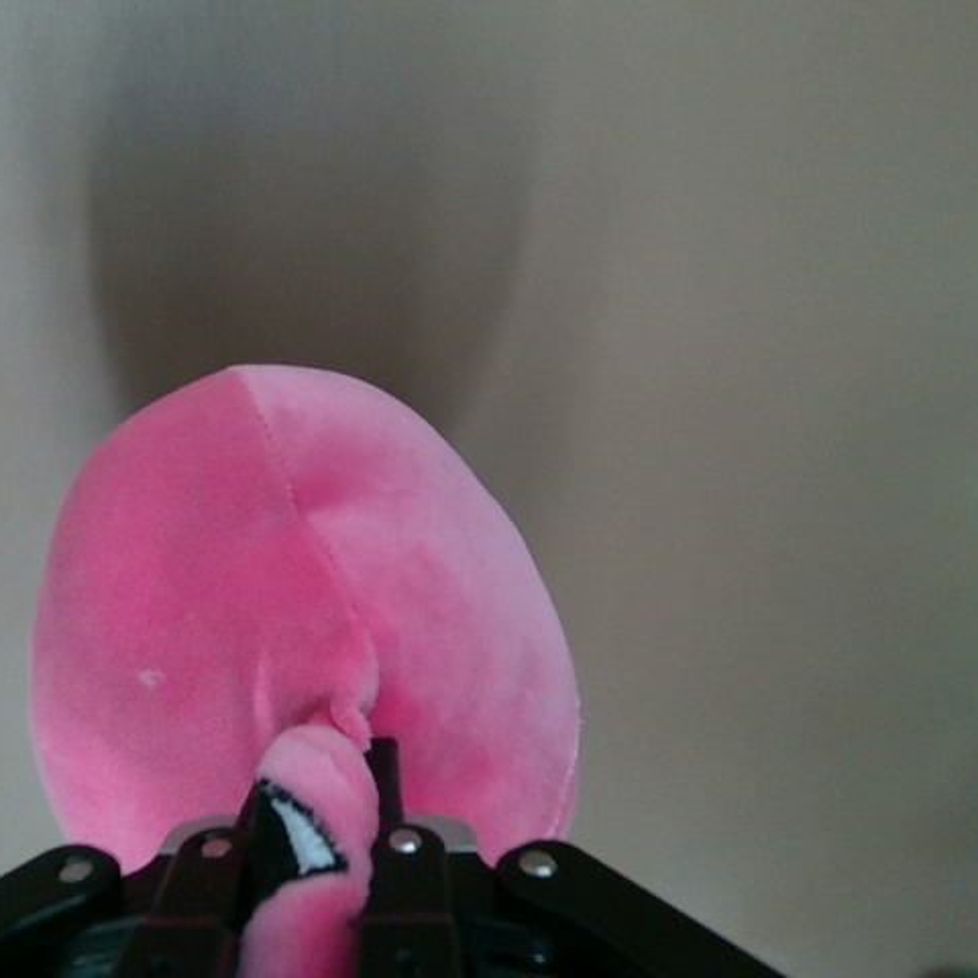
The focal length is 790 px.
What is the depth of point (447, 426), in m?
0.344
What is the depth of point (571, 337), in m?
0.338
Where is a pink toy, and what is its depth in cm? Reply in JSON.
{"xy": [286, 581], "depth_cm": 16.6}
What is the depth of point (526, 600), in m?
0.198
